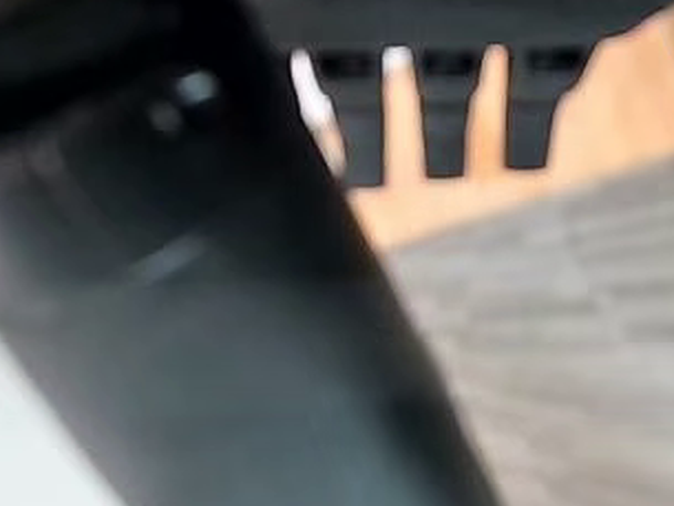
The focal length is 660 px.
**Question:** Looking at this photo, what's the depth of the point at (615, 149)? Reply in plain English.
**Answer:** Maybe 50.1 centimetres.

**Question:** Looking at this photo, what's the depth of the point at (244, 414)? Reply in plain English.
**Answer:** Maybe 6.4 centimetres.

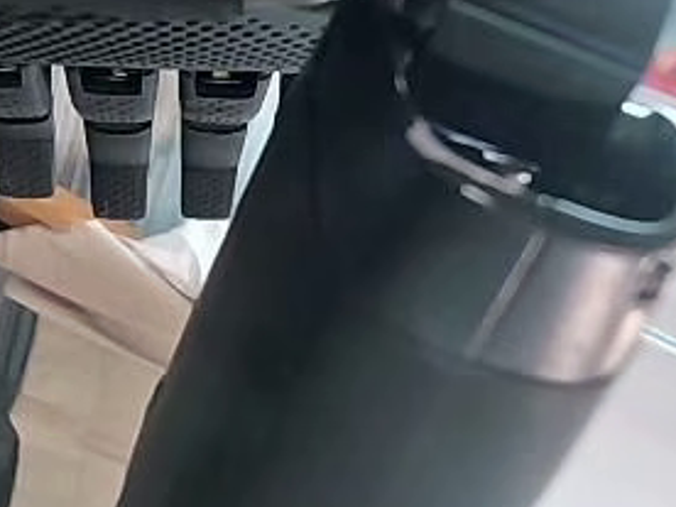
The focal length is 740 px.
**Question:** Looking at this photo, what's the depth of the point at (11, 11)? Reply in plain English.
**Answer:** Maybe 7.6 centimetres.

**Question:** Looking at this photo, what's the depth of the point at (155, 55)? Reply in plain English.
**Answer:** Maybe 10.1 centimetres.

